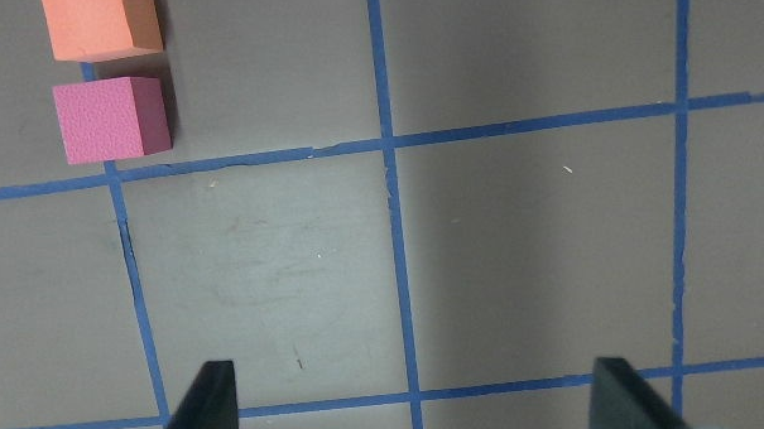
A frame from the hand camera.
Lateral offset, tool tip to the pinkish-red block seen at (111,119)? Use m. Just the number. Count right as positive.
-0.211
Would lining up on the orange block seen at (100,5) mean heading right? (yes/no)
No.
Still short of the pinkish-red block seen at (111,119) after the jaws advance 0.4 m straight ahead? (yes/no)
No.
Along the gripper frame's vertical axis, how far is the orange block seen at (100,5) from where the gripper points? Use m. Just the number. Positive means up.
0.138
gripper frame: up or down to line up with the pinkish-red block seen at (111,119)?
up
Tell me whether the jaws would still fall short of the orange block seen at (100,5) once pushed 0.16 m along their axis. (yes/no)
Yes.
